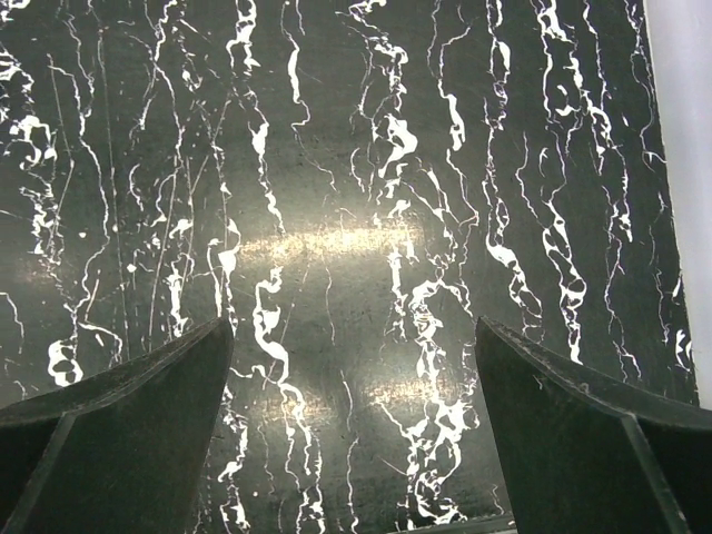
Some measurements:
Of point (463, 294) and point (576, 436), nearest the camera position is point (576, 436).
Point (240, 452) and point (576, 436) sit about 343 mm from each other.
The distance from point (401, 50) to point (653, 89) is 253 mm.
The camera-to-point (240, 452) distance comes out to 370 mm.
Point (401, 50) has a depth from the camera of 398 mm.
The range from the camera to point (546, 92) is 411 mm.
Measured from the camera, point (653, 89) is 422 mm away.
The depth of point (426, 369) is 389 mm.
